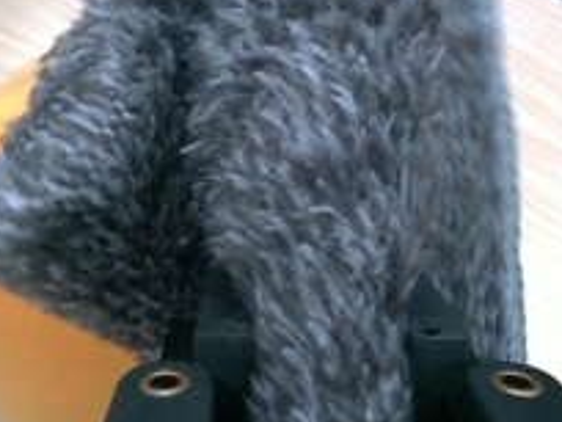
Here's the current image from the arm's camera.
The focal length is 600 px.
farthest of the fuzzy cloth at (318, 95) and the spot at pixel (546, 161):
spot at pixel (546, 161)
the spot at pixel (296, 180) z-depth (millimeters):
77
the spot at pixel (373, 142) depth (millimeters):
78
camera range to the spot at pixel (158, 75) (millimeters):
81
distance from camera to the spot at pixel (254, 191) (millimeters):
77
